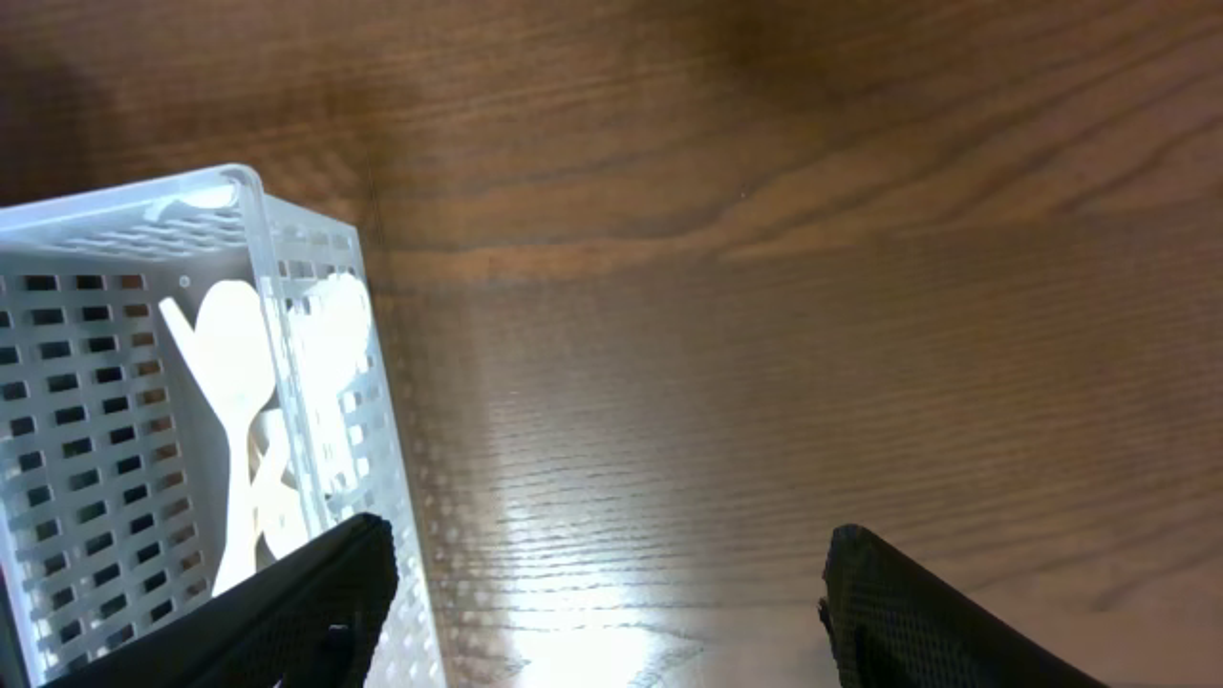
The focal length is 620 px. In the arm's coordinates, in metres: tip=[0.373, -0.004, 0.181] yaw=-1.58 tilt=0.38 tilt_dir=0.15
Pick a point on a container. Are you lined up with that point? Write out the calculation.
Container: pixel (111, 440)
Going straight down, the gripper lands at: (633, 394)
Offset right in the image ≈ -0.226 m
Offset up in the image ≈ -0.020 m
Image right, in the arm's axes = (cos(yaw), sin(yaw)) = (cos(-1.58), sin(-1.58)) = (-0.009, -1.000)
Image up, in the arm's axes = (-sin(yaw), cos(yaw)) = (1.000, -0.009)
Move = offset right × image right + offset up × image up = -0.226 × (-0.009, -1.000) + (-0.020) × (1.000, -0.009) = (-0.018, 0.226) m
Target = tip + move = (0.373, -0.004) + (-0.018, 0.226) = (0.355, 0.222) m
Distance to move = √((-0.018)² + 0.226²) = 0.227 m
Lined up (within 0.02 m)? 0.227 ≥ 0.02, so no
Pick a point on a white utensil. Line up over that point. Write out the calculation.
White utensil: pixel (226, 354)
Going straight down, the gripper lands at: (633, 394)
Offset right in the image ≈ -0.183 m
Offset up in the image ≈ 0.017 m
Image right, in the arm's axes = (cos(yaw), sin(yaw)) = (cos(-1.58), sin(-1.58)) = (-0.009, -1.000)
Image up, in the arm's axes = (-sin(yaw), cos(yaw)) = (1.000, -0.009)
Move = offset right × image right + offset up × image up = -0.183 × (-0.009, -1.000) + 0.017 × (1.000, -0.009) = (0.019, 0.183) m
Target = tip + move = (0.373, -0.004) + (0.019, 0.183) = (0.392, 0.179) m
Distance to move = √(0.019² + 0.183²) = 0.184 m
Lined up already (within 0.02 m)? 0.184 ≥ 0.02, so no
